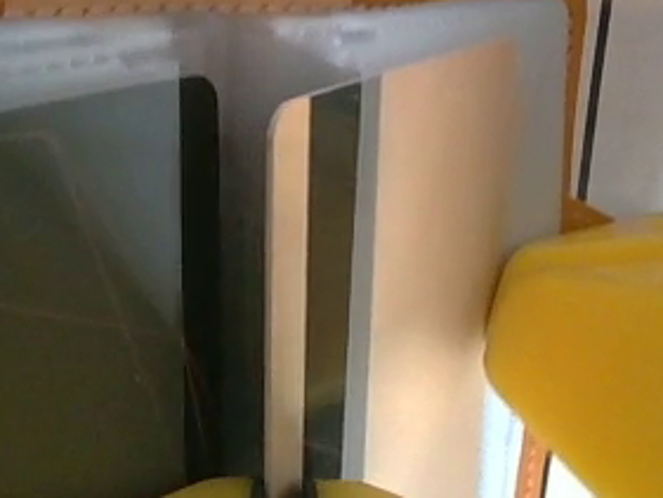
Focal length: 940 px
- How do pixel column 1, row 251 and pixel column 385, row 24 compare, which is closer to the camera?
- Between pixel column 1, row 251 and pixel column 385, row 24, the one more in the foreground is pixel column 1, row 251.
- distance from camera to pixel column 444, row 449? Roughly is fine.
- From where the picture was taken, pixel column 444, row 449 is about 12 centimetres away.
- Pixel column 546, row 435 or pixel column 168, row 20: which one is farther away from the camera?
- For pixel column 546, row 435 versus pixel column 168, row 20, the deeper object is pixel column 546, row 435.
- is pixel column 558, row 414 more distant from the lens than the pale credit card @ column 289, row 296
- Yes.
